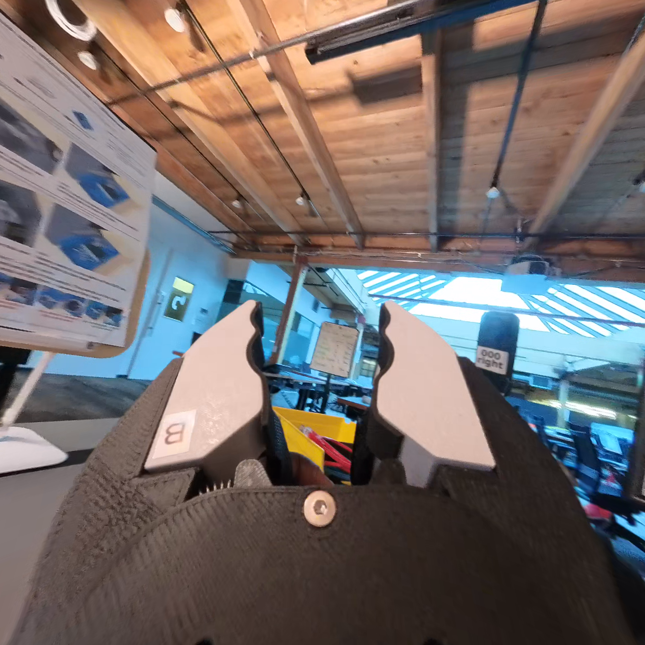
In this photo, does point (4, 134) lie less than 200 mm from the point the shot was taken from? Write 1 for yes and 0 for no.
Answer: 0
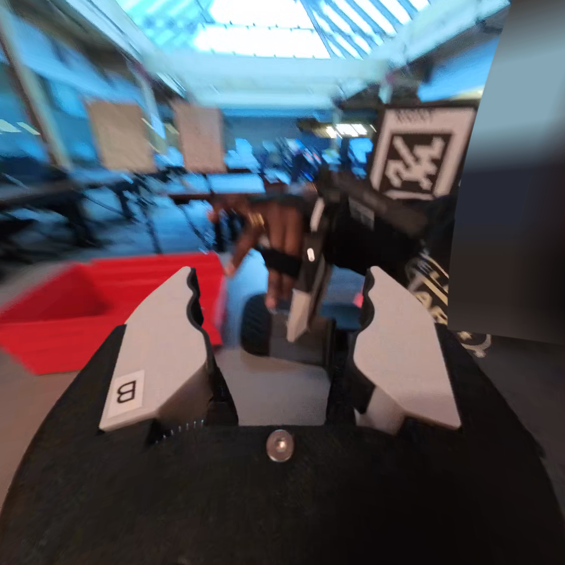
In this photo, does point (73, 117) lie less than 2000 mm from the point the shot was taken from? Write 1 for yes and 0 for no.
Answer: 0
